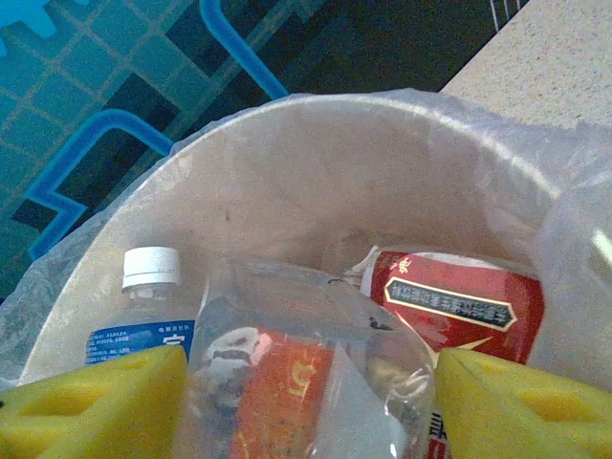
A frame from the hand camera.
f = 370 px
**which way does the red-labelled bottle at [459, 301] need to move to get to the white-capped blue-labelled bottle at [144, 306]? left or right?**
left

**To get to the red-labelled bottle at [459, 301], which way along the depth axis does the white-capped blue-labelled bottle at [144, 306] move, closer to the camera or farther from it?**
closer

